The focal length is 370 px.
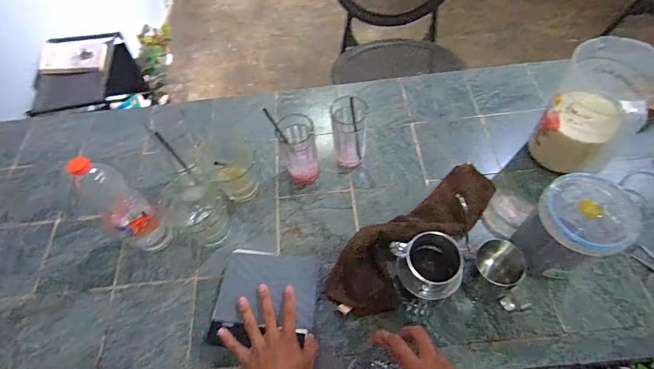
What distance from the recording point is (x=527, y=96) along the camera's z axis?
848 millimetres

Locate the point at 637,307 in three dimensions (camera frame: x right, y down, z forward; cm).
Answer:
(49.5, 19.7, 58.4)

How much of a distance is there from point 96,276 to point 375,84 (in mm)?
713

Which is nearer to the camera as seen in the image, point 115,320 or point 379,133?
point 115,320

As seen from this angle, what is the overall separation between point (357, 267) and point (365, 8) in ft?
3.105

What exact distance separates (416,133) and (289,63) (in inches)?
76.35

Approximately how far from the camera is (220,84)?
98.66 inches

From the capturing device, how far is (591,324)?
580mm

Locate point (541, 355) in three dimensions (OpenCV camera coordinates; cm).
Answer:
(32.8, 26.2, 56.0)

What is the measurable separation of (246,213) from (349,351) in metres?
0.315

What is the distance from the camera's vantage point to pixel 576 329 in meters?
0.577

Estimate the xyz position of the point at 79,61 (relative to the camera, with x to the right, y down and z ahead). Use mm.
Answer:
(-958, -475, 1417)

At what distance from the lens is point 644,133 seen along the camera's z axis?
0.786 metres

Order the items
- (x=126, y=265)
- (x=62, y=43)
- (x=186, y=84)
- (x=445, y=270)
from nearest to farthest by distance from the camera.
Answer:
(x=445, y=270) → (x=126, y=265) → (x=62, y=43) → (x=186, y=84)

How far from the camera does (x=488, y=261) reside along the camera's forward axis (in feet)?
1.966

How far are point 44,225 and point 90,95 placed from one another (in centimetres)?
82.0

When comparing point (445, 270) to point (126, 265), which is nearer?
point (445, 270)

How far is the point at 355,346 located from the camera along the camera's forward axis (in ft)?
1.919

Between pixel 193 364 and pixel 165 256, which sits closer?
pixel 193 364

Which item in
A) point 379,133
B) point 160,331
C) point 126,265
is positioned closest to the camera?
point 160,331

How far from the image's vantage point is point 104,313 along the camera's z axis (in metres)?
0.639

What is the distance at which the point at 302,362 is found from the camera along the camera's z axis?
1.739 feet

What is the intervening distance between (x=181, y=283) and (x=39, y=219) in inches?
14.27
